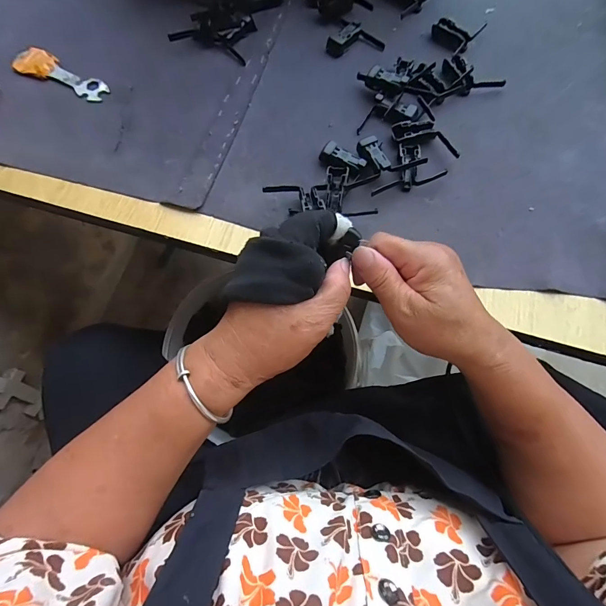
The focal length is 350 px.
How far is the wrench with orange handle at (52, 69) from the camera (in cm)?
40.0
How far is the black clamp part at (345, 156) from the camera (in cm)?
36.0
